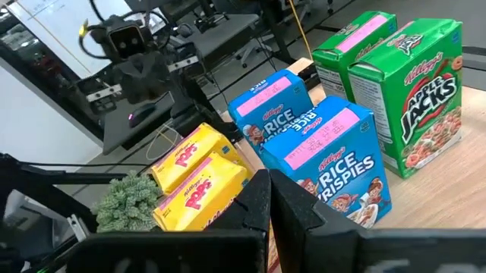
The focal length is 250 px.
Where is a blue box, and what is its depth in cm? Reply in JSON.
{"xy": [276, 101], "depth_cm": 22.6}
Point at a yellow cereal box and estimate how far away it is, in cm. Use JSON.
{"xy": [206, 140], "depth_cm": 22.2}
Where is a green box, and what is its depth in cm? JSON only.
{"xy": [405, 76], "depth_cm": 18.0}
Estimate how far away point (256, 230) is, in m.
0.058
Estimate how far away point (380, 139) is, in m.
0.224
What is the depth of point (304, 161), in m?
0.154
